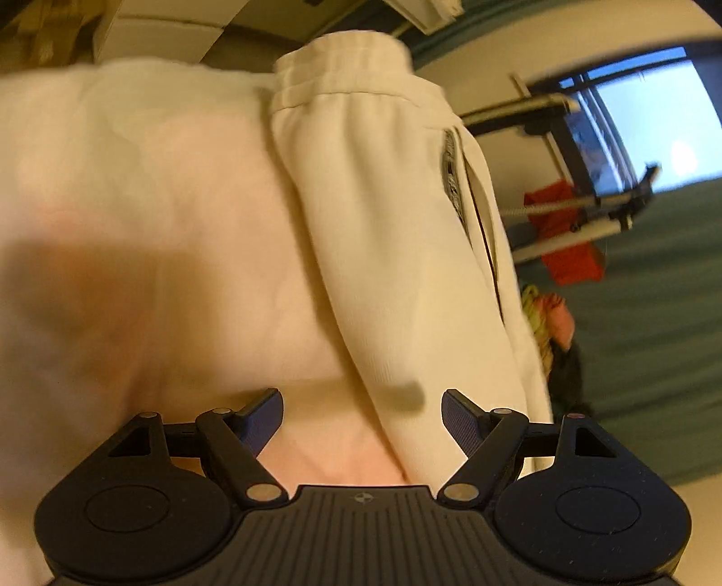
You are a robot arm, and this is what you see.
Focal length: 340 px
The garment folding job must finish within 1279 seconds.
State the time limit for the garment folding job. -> The time limit is 1279 seconds.
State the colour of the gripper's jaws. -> Black
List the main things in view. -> Garment with zip, bedding-like fabric, gripper, hanging cloth, bars, window
Is the point at column 582, row 216 less than 36 centimeters from the camera? Return a boolean. -> false
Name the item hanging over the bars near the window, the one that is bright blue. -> It's red, not blue: a red cloth.
What's the spatial distance between the surface at column 525, row 286 and the surface at column 600, row 258? No need to be exact. -> Looks like 39 centimeters.
Camera distance of the surface at column 507, row 78? No need to be exact. -> Estimated at 116 centimeters.
